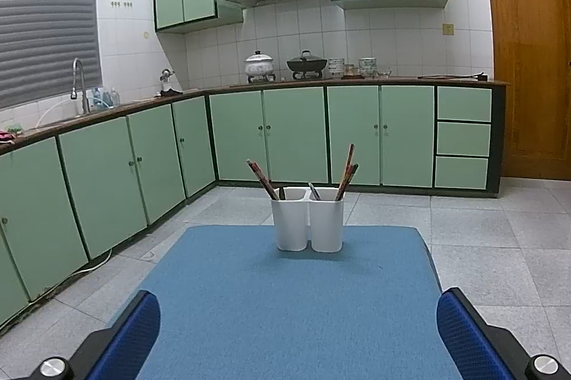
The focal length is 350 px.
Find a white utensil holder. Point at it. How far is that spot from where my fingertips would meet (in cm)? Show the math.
Where the fingertips would meet: at (300, 288), depth ≈ 12.9 cm
White utensil holder: at (325, 211), depth ≈ 71.8 cm
Ahead = object depth - fingertip depth = 71.8 - 12.9 = 58.9 cm
Right of the fingertips ≈ 5.6 cm
Down from the fingertips ≈ 0.5 cm
Total distance = sqrt(ahead^2 + right^2 + down^2) = sqrt(58.9^2 + 5.6^2 + 0.5^2) = 59.2 cm
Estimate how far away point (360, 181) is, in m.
2.49
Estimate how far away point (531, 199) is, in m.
2.11
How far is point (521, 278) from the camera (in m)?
1.33
